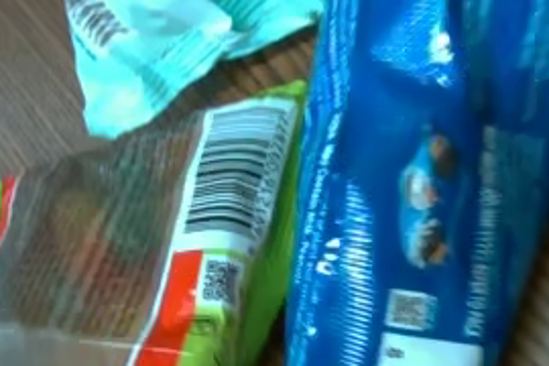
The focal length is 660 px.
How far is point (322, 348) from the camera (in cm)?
11.1
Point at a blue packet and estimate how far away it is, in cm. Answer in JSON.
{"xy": [450, 23], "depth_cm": 10.3}
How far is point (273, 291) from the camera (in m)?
0.150
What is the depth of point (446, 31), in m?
0.103
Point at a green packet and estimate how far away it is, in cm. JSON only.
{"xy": [98, 273], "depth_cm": 14.3}
